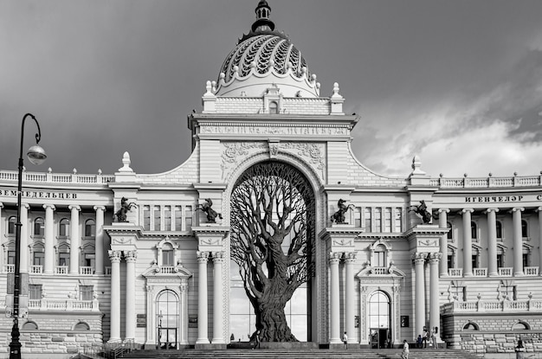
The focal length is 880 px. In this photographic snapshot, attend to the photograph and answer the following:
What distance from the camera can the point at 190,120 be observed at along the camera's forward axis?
74250 millimetres

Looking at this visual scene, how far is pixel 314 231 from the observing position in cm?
6931

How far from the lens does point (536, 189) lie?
7012 cm

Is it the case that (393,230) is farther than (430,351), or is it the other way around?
(393,230)

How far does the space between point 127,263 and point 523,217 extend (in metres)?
32.2

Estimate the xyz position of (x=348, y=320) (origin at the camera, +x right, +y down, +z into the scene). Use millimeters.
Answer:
(5788, 10542, 65875)

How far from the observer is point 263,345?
63781mm

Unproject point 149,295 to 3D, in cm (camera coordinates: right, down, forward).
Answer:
(-920, 877, 6669)

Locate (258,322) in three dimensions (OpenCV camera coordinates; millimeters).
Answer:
(-959, 10914, 67375)

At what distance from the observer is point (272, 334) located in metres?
66.4

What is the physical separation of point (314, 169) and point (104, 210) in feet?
54.6

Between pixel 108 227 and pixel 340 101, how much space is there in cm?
2055

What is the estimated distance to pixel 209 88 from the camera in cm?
7044

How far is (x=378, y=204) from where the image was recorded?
228ft

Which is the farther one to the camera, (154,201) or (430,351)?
(154,201)

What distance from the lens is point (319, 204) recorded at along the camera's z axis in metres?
68.7

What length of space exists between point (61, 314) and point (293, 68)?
1198 inches

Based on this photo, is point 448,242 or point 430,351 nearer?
point 430,351

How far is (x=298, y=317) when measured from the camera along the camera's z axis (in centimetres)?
7100

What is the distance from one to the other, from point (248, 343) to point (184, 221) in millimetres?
10657

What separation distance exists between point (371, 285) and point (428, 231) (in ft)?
20.0
